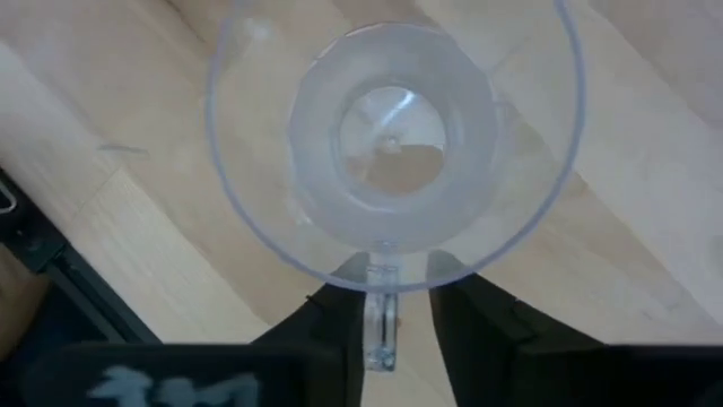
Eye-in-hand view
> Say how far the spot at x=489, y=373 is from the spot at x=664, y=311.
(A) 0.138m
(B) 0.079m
A
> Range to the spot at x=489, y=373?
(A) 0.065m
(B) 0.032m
A
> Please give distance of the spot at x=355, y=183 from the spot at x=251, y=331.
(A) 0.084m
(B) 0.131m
A
